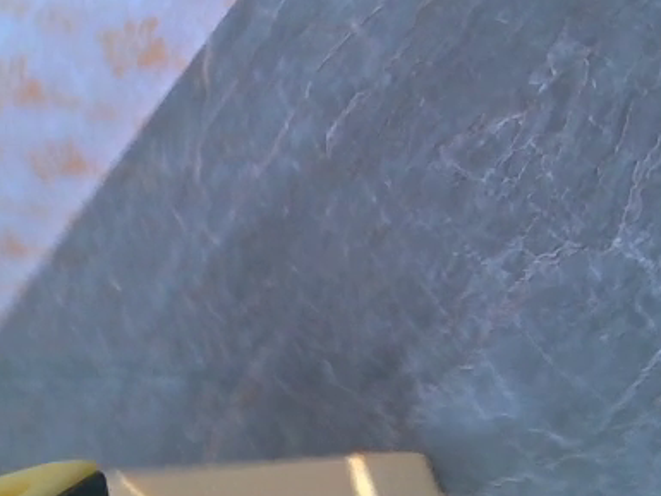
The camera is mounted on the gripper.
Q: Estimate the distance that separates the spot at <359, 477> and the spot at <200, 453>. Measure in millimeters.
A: Around 195 mm.
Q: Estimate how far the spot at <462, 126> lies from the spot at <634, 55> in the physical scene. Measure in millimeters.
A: 84 mm or so.
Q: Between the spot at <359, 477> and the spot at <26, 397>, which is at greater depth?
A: The spot at <26, 397>, I'd say.
